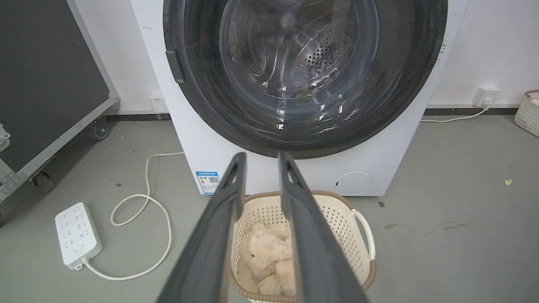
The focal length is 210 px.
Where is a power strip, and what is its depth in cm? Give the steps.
Pixel: (81, 246)
Edge pixels: (59, 244), (96, 229)
Size in pixels = sqrt((96 - 59)^2 + (244 - 229)^2) = 40 px
True size ≈ 11.2 cm
Distance = focal length * true size / size in pixels = 210 * 11.2 / 40 = 58.8 cm
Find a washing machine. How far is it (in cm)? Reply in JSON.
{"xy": [300, 77], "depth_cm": 47.7}
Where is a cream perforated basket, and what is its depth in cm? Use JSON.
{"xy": [262, 211], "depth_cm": 56.2}
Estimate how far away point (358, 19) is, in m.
0.388
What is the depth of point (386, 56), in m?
0.375
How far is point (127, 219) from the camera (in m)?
0.685
